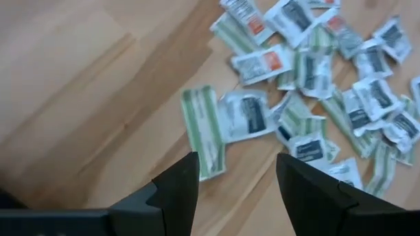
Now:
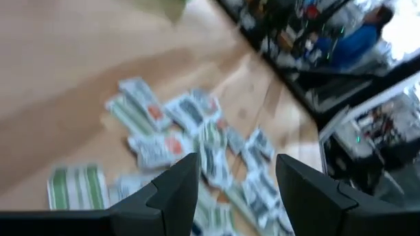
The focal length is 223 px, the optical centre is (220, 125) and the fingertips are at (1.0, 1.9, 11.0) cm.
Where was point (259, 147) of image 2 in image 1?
[384, 48]
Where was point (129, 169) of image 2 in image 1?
[233, 86]
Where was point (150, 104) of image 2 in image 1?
[251, 17]
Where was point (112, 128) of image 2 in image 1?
[218, 49]
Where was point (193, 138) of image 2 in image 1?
[294, 49]
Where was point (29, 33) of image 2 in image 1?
out of view
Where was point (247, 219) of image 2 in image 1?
[341, 128]
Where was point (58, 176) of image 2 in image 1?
[187, 96]
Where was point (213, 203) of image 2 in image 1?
[306, 113]
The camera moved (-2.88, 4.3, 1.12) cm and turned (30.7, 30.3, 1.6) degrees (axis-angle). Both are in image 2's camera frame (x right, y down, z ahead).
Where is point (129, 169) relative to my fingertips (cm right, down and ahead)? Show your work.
Match in image 1: (233, 86)
Lens distortion: small
Without the rotation = (233, 86) rotated by (-30.7, -30.3, -1.6) degrees = (101, 217)
Shift in y = 217 - 169 = 48 px
Pixels from centre = 217 - 125 = 92 px
Depth = (focal length * move down - pixels from centre * move ahead) / shift = (223 * 4.3 - 92 * 1.12) / 48 = (958.9 - 103.04) / 48 = 855.86 / 48 = 17.8 cm
Right of the camera = (x - centre x) * depth / focal length = (129 - 220) * 17.8 / 223 = -7.3 cm
Down from the camera = (y - centre y) * depth / focal length = (169 - 125) * 17.8 / 223 = 3.5 cm
Offset = (right, down, depth) - fingertips = (-7.3, 3.5, 17.8) - (1.0, 1.9, 11.0) = (-8.3, 1.6, 6.8) cm
Between the fingers? no
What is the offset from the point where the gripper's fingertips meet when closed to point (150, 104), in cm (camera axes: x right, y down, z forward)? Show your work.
Match in image 1: (251, 17)
Lens distortion: small
Without the rotation = (251, 17) rotated by (-30.7, -30.3, -1.6) degrees = (127, 145)
Shift in y = 145 - 104 = 41 px
Pixels from centre = 145 - 125 = 20 px
Depth = (focal length * move down - pixels from centre * move ahead) / shift = (223 * 4.3 - 20 * 1.12) / 41 = (958.9 - 22.4) / 41 = 936.5 / 41 = 22.8 cm
Right of the camera = (x - centre x) * depth / focal length = (150 - 220) * 22.8 / 223 = -7.2 cm
Down from the camera = (y - centre y) * depth / focal length = (104 - 125) * 22.8 / 223 = -2.1 cm
Offset = (right, down, depth) - fingertips = (-7.2, -2.1, 22.8) - (1.0, 1.9, 11.0) = (-8.2, -4.0, 11.8) cm
Between the fingers? no
